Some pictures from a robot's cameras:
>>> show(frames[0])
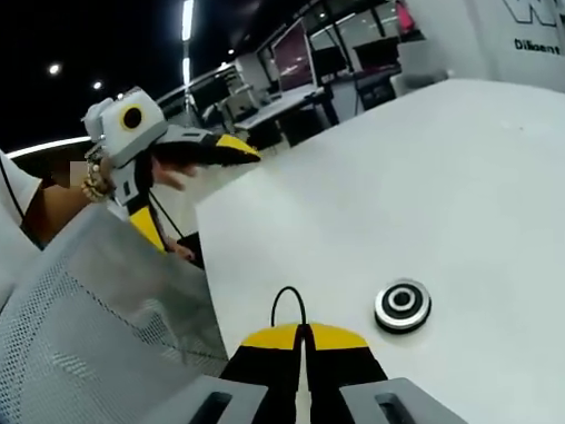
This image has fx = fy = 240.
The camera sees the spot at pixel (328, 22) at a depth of 278.9cm.
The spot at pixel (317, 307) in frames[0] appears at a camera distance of 19.3cm.
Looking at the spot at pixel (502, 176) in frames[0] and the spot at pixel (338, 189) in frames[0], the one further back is the spot at pixel (338, 189) in frames[0].
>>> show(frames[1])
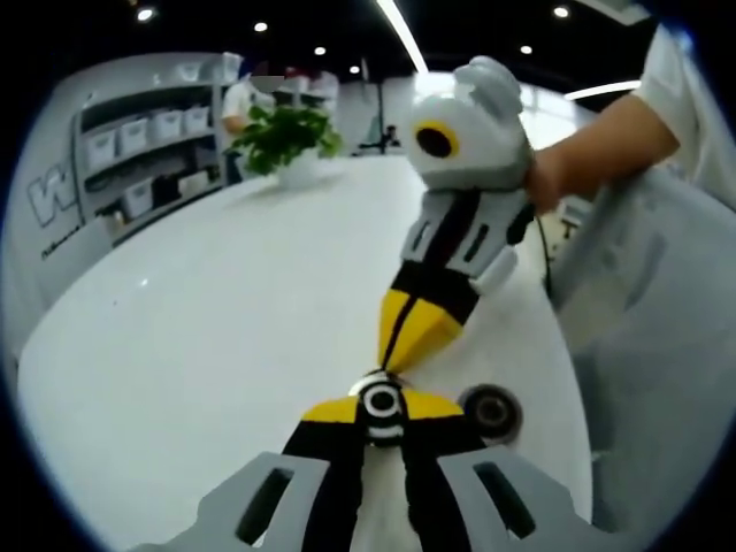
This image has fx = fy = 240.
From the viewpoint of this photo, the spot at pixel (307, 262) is 29.7cm away.
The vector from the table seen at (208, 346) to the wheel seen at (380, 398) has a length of 16.1cm.
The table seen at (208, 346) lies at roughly 17.8cm from the camera.
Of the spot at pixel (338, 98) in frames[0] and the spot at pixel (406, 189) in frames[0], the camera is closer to the spot at pixel (406, 189) in frames[0].
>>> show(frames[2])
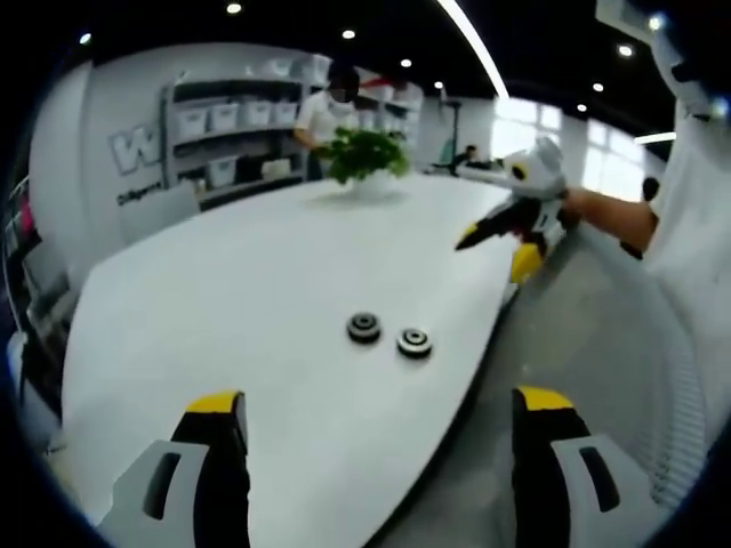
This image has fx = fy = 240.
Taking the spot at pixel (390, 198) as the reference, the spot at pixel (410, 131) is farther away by 290.3cm.
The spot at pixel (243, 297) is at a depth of 36.8cm.
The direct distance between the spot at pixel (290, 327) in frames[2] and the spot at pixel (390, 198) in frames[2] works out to 80.8cm.
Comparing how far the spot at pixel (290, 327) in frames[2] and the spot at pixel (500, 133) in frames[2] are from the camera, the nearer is the spot at pixel (290, 327) in frames[2].
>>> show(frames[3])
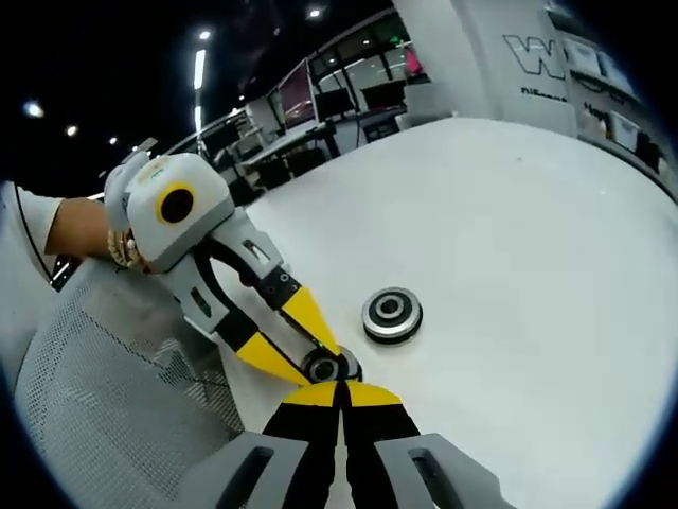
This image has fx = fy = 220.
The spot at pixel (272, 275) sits 13.9cm from the camera.
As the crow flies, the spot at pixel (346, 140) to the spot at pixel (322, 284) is 178.4cm.
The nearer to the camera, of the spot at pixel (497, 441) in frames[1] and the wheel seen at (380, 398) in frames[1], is the spot at pixel (497, 441) in frames[1].
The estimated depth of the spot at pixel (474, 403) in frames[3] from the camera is 9.8cm.
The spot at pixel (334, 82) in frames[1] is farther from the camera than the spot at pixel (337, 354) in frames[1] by 314.8cm.
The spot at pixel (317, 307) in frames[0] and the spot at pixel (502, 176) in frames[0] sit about 26.9cm from each other.
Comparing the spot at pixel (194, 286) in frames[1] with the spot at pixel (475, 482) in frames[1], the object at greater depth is the spot at pixel (194, 286) in frames[1].
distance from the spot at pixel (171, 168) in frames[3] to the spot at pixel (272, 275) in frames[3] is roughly 9.6cm
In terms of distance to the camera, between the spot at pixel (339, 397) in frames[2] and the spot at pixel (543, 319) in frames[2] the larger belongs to the spot at pixel (543, 319) in frames[2].
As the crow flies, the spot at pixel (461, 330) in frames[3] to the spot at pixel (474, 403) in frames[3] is 5.3cm.
